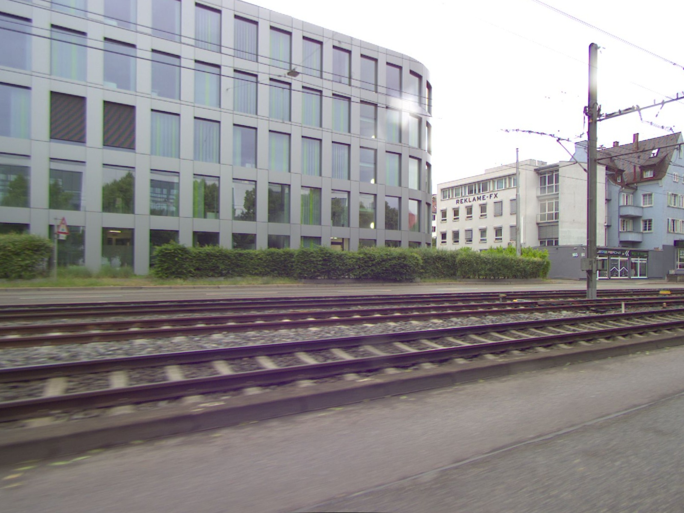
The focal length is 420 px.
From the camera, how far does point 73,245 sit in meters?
23.8

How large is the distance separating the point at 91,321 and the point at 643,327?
37.7ft

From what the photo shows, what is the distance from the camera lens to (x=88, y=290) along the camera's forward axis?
15847 millimetres

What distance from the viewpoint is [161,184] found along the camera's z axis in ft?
104

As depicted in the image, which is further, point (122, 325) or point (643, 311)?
point (643, 311)

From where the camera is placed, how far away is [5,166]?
1007 inches

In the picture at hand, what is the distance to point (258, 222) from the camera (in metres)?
29.0

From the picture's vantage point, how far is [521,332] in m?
8.71

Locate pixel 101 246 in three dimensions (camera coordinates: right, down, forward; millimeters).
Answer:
(-13900, -568, 24458)

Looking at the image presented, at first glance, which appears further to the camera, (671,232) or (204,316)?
(671,232)

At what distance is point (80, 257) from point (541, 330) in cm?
2426

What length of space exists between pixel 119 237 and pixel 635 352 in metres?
25.5

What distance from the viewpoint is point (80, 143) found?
77.8 ft

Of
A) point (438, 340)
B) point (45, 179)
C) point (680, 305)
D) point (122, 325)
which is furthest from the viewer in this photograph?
point (45, 179)

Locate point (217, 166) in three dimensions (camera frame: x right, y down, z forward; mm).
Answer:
(-8133, -5660, 27622)

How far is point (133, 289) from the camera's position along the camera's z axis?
16689 millimetres

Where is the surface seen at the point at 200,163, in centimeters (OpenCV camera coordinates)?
(-904, -572, 2703)

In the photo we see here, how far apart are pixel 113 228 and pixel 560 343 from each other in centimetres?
2460

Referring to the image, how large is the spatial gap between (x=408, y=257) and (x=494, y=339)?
19063 millimetres

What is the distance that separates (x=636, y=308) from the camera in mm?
13538

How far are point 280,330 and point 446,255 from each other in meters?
22.9

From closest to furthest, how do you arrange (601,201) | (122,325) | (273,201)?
(122,325)
(273,201)
(601,201)

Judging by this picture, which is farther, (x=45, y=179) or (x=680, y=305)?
(x=45, y=179)
